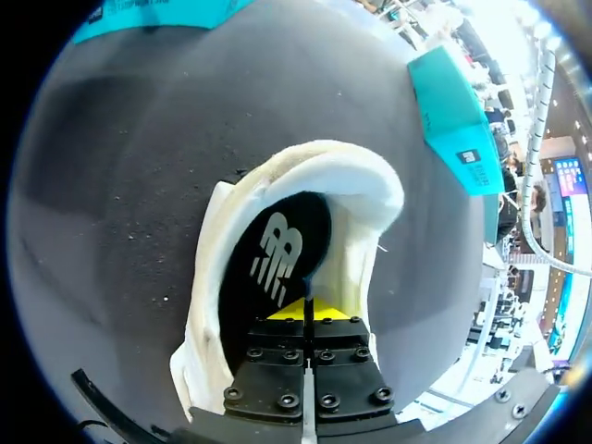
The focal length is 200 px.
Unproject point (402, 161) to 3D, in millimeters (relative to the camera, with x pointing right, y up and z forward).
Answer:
(144, 102, 264)

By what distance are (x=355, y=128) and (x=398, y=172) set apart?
91 millimetres

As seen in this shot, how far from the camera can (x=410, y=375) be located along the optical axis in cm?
28.4

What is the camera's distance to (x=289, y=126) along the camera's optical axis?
0.174 m

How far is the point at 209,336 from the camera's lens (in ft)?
0.232

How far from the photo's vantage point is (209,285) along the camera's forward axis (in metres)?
0.074

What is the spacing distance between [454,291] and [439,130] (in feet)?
1.265

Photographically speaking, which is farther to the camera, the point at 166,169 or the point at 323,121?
the point at 323,121

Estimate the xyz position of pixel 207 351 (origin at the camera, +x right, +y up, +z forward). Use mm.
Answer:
(-49, -60, 70)

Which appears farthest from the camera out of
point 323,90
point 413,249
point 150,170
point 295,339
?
point 413,249

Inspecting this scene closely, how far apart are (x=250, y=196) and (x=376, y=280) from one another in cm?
19.7

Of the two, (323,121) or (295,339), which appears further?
(323,121)

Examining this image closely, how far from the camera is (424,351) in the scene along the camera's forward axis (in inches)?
12.01

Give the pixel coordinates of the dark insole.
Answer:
[273, 254]

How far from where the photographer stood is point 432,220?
0.303 m

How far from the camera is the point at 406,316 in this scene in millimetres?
258

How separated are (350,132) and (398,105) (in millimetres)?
171

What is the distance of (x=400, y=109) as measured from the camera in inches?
11.05
